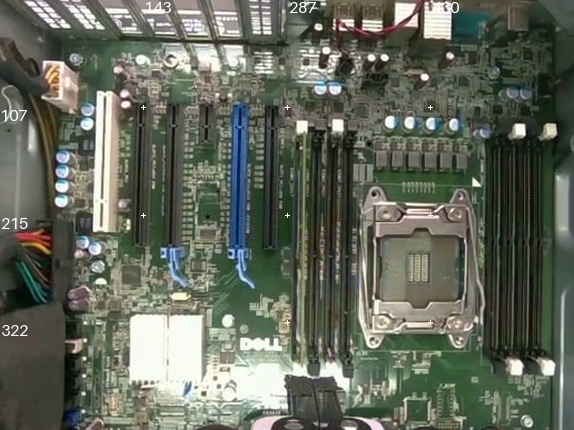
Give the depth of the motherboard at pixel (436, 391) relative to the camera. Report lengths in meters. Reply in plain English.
Estimated at 0.280 m.
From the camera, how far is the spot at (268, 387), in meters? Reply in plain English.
Maybe 0.277 m.
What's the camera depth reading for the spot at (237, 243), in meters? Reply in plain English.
0.274 m, roughly.
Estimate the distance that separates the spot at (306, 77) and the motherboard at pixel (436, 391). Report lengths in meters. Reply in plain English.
It's about 0.222 m.
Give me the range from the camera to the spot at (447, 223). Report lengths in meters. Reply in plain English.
That's 0.278 m.
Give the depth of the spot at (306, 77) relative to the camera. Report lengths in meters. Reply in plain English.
That's 0.288 m.
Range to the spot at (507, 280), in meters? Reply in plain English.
About 0.282 m from the camera.
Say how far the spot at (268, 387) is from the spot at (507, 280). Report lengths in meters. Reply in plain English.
Looks like 0.170 m.
